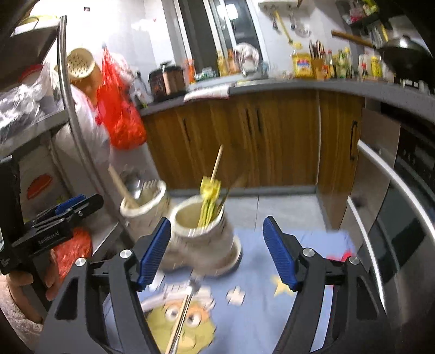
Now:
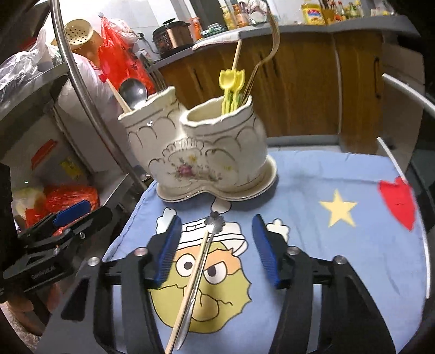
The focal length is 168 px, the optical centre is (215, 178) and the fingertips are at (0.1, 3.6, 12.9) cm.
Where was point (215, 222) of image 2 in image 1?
[193, 285]
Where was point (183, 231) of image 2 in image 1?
[170, 291]
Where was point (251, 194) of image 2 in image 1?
[219, 270]
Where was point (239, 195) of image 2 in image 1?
[210, 271]
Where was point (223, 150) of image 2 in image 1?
[200, 248]
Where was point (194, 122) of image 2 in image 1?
[180, 228]
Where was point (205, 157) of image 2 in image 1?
[187, 249]
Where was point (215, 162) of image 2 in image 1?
[194, 254]
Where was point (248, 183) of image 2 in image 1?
[217, 264]
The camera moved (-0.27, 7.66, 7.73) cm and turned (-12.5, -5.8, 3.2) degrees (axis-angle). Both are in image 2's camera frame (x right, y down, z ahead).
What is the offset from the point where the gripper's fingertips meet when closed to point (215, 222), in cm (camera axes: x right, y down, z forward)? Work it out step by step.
Same point in image 1: (193, 285)
Lens distortion: too large to triangulate
Depth ≈ 20.5 cm
Right of the camera = (x - centre x) * depth / focal length = (215 - 215) * 20.5 / 168 = 0.0 cm
Down from the camera = (y - centre y) * depth / focal length = (222 - 178) * 20.5 / 168 = 5.4 cm
From the fingertips = (right, down, depth) - fingertips = (0.0, 5.4, 20.5) - (0.1, 3.6, 12.9) = (-0.1, 1.8, 7.6) cm
Between the fingers? no
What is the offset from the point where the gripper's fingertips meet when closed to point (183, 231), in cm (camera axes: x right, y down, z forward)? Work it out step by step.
Same point in image 1: (170, 291)
Lens distortion: too large to triangulate
Depth ≈ 20.9 cm
Right of the camera ≈ -4.2 cm
Down from the camera ≈ 6.9 cm
From the fingertips = (right, down, depth) - fingertips = (-4.2, 6.9, 20.9) - (0.1, 3.6, 12.9) = (-4.3, 3.3, 8.0) cm
Between the fingers? no
